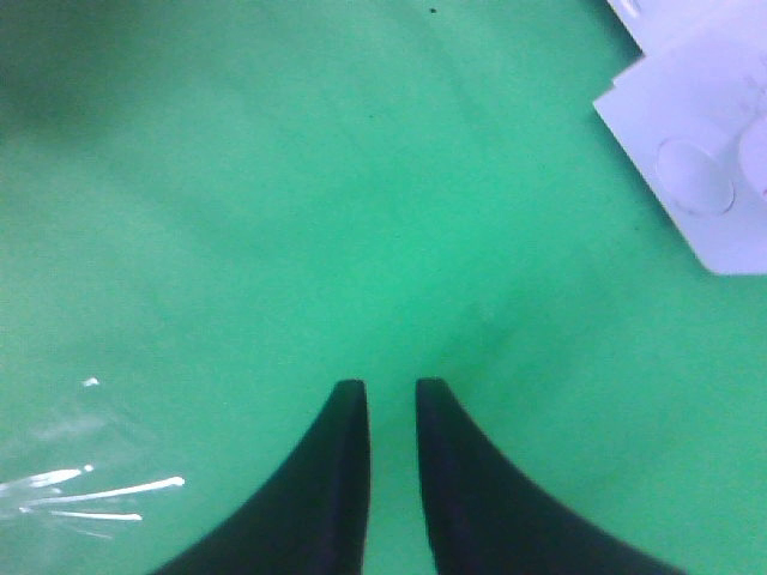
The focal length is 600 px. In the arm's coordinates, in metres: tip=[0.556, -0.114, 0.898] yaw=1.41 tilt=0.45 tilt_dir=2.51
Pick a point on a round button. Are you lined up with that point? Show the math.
Round button: pixel (693, 179)
Spot straight below the gripper: (308, 348)
Offset right in the image ≈ 0.137 m
Offset up in the image ≈ 0.066 m
Image right, in the arm's axes = (cos(yaw), sin(yaw)) = (cos(1.41), sin(1.41)) = (0.160, 0.987)
Image up, in the arm's axes = (-sin(yaw), cos(yaw)) = (-0.987, 0.160)
Move = offset right × image right + offset up × image up = 0.137 × (0.160, 0.987) + 0.066 × (-0.987, 0.160) = (-0.043, 0.146) m
Goal = tip + move = (0.556, -0.114) + (-0.043, 0.146) = (0.513, 0.032) m
Length of the move = √((-0.043)² + 0.146²) = 0.152 m
Lined up (within 0.02 m)? 0.152 ≥ 0.02, so no
